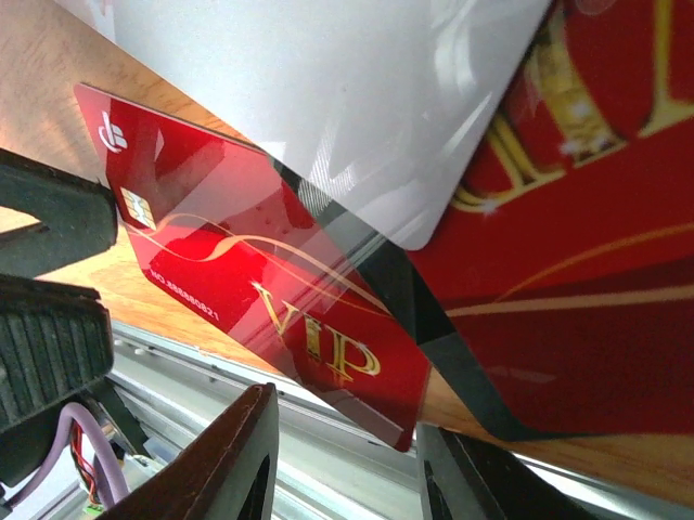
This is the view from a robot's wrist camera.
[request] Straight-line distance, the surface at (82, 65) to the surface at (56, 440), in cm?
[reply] 29.3 cm
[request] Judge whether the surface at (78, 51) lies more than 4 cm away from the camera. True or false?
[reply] true
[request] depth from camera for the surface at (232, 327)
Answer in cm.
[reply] 10.2 cm
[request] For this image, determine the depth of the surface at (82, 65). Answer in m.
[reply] 0.083 m
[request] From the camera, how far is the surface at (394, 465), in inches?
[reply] 4.5 in
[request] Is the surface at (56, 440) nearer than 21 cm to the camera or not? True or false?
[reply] false
